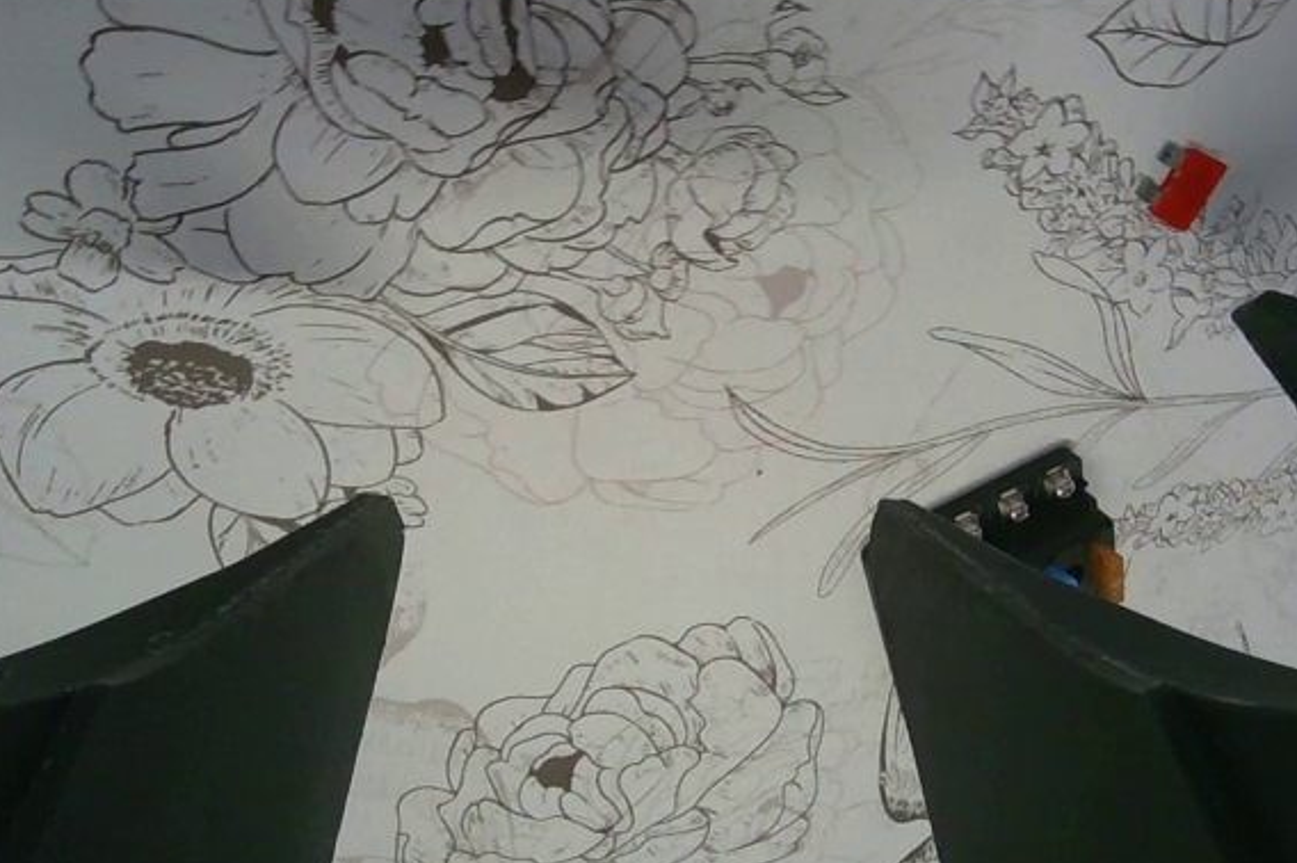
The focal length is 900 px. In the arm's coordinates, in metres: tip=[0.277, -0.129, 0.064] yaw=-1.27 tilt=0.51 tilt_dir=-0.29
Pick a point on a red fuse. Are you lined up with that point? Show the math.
Red fuse: at (1177, 199)
Where the gripper would land: (534, 372)
Error right in the image ~ 0.168 m
Error up in the image ~ 0.029 m
Image right, in the arm's axes = (cos(yaw), sin(yaw)) = (cos(-1.27), sin(-1.27)) = (0.296, -0.955)
Image up, in the arm's axes = (-sin(yaw), cos(yaw)) = (0.955, 0.296)
Move = error right * image right + error up * image up = 0.168 * (0.296, -0.955) + 0.029 * (0.955, 0.296) = (0.077, -0.152) m
New position = tip + move = (0.277, -0.129) + (0.077, -0.152) = (0.354, -0.281) m
Length of the move = sqrt(0.077**2 + (-0.152)**2) = 0.170 m
Lined up (within 0.02 m)? 0.170 >= 0.02, so no
